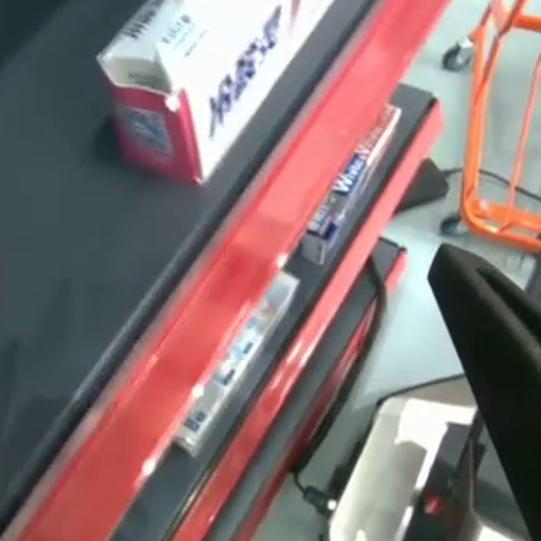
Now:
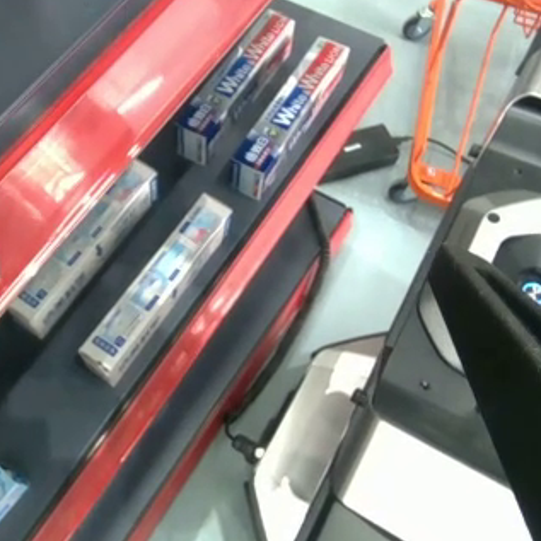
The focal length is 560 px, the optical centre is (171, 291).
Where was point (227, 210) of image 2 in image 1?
[294, 281]
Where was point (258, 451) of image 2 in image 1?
[330, 503]
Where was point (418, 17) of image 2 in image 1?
[458, 48]
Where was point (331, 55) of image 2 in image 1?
[384, 117]
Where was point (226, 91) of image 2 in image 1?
hidden
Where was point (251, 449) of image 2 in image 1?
[323, 501]
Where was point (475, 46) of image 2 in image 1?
[520, 71]
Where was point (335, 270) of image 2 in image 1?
[392, 310]
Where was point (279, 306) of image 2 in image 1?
[339, 351]
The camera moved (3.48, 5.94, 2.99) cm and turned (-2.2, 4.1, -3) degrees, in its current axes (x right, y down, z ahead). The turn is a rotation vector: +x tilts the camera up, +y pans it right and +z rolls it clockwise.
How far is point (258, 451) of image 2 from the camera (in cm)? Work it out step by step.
Match in image 1: (330, 503)
Lens distortion: small
Without the rotation = (330, 503) rotated by (2.2, -4.1, 3) degrees = (275, 482)
Parallax in y = 482 - 451 = 31 px
Pixels from centre = 482 - 291 = 191 px
Depth = (focal length · move down - pixels from centre · move ahead) / parallax = (560 · 5.94 - 191 · 2.99) / 31 = (3326.4 - 571.09) / 31 = 2755.31 / 31 = 88.9 cm
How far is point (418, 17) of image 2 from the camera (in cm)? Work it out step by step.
Match in image 1: (458, 48)
Lens distortion: small
Without the rotation = (458, 48) rotated by (2.2, -4.1, 3) degrees = (426, 45)
Parallax in y = 45 - 17 = 28 px
Pixels from centre = 45 - 291 = -246 px
Depth = (focal length · move down - pixels from centre · move ahead) / parallax = (560 · 5.94 - (-246) · 2.99) / 28 = (3326.4 - (-735.54)) / 28 = 4061.94 / 28 = 145.1 cm
